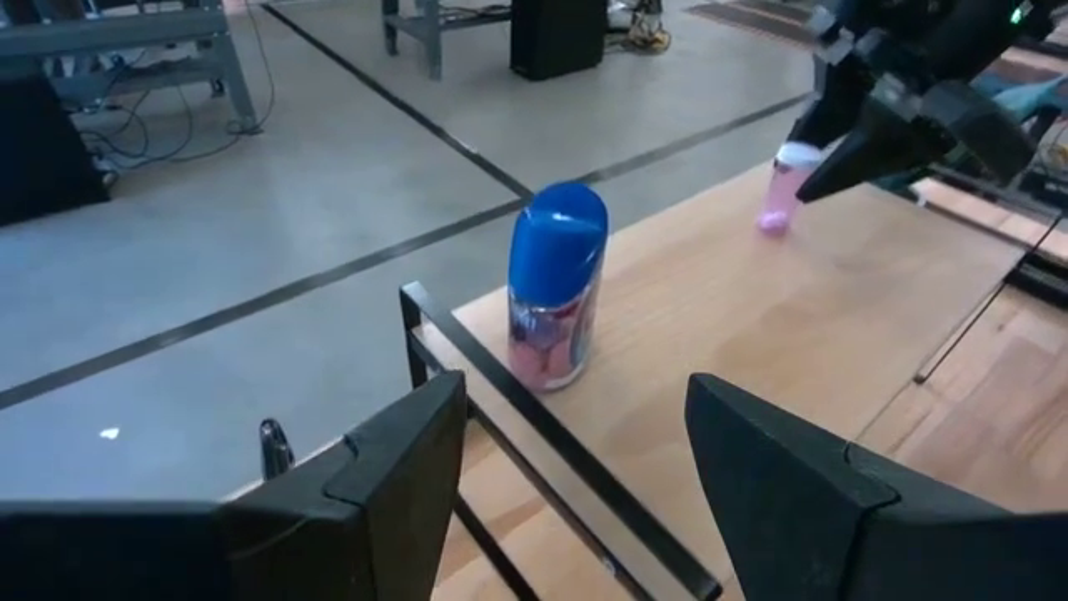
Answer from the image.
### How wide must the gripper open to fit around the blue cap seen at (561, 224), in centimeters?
3.9

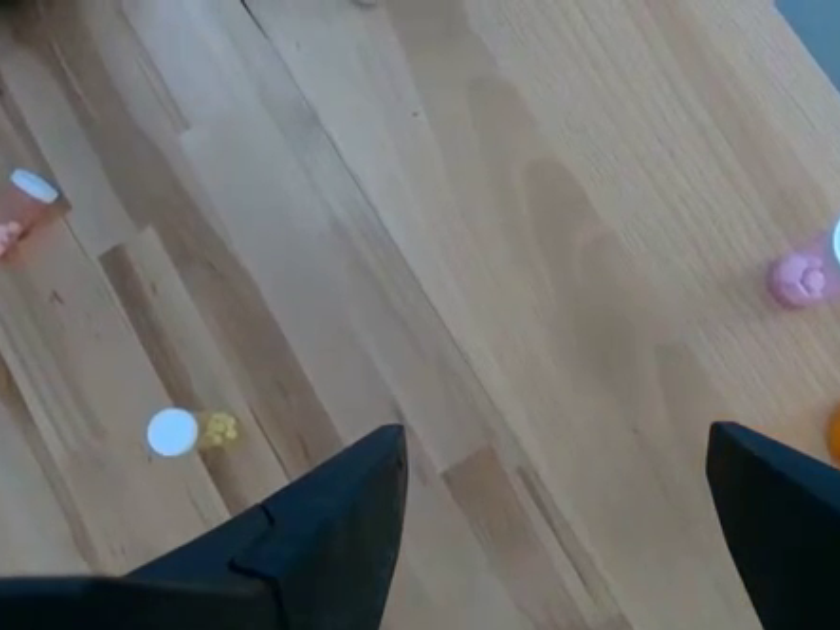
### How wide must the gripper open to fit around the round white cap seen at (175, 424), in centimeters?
2.9

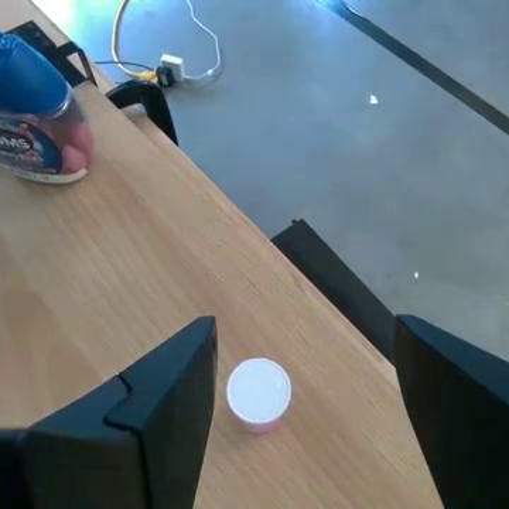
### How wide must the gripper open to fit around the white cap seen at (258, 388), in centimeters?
2.6

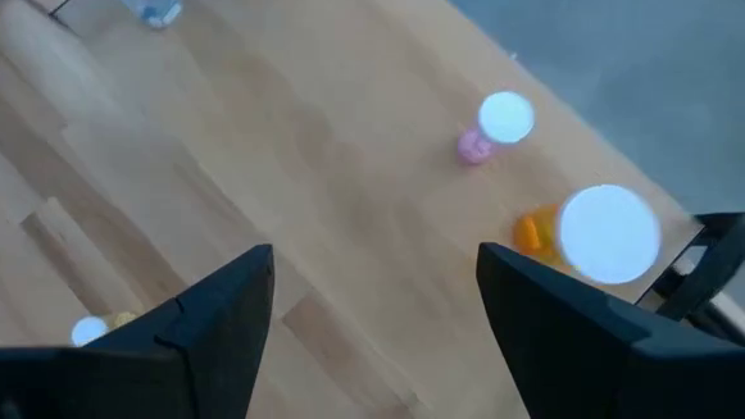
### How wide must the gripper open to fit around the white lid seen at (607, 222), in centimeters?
4.5

